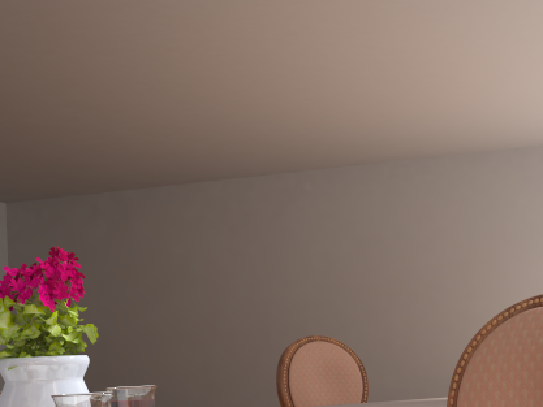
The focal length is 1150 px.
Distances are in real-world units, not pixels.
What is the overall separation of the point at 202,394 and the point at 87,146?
17.9 feet

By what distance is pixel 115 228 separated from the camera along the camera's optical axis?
67.6 ft

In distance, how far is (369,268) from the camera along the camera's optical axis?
62.4 ft

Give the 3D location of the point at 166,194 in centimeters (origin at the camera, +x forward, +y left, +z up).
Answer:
(2037, 186, 15)

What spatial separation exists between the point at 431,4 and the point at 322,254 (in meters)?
8.98

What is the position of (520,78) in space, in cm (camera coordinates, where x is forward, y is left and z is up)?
(1380, -290, 145)

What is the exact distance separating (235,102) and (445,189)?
18.7ft

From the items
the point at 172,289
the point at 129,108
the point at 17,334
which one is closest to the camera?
the point at 17,334

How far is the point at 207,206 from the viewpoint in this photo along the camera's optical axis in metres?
20.1

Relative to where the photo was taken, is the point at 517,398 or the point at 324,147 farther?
the point at 324,147

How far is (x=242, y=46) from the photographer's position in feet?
38.6

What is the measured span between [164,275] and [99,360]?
1.98 m

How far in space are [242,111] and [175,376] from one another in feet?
22.3

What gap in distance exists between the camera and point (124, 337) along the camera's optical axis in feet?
66.7

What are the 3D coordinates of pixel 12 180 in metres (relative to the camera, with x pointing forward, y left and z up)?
(18.92, 4.24, 0.38)

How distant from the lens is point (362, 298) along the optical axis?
62.3 ft

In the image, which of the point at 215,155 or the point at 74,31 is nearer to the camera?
the point at 74,31

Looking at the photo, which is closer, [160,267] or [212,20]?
[212,20]

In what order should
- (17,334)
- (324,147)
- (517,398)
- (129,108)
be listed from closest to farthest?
(17,334), (517,398), (129,108), (324,147)

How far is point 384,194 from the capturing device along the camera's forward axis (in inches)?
751

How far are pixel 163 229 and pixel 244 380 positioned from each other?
304cm

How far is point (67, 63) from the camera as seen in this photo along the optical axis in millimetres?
12014

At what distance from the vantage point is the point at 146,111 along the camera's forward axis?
14.4 meters
